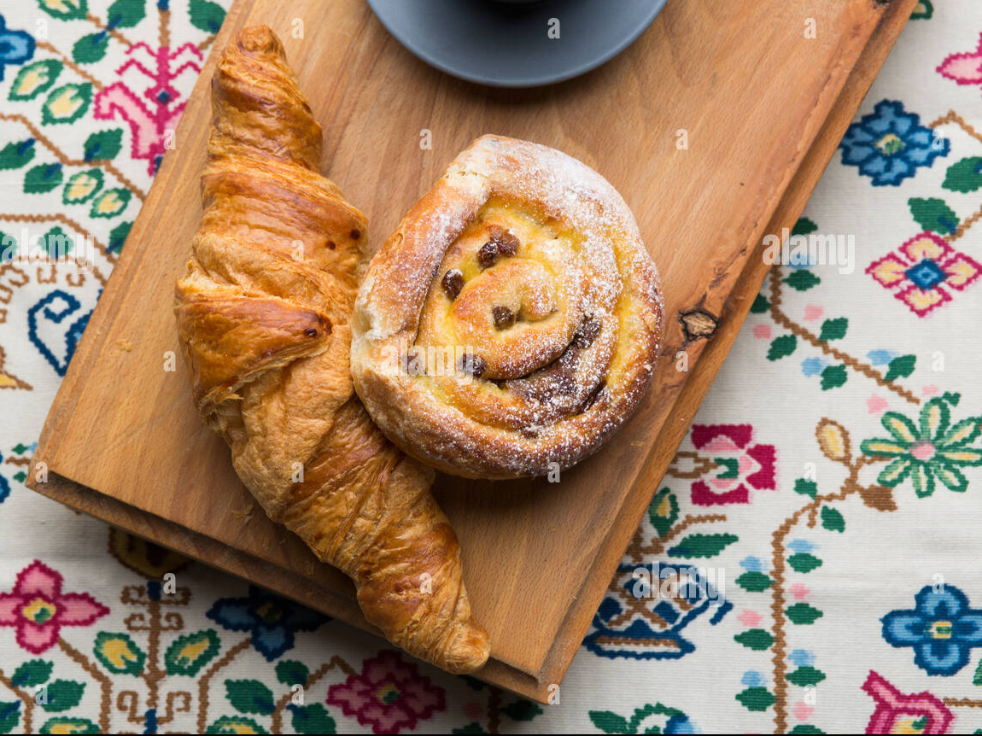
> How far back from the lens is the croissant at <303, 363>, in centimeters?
36.6cm
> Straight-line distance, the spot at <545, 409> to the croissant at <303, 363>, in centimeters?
7.4cm
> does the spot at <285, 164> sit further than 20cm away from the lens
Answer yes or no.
yes
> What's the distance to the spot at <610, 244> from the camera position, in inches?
14.9in
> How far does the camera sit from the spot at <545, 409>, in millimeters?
370mm
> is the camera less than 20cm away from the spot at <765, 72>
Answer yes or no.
no
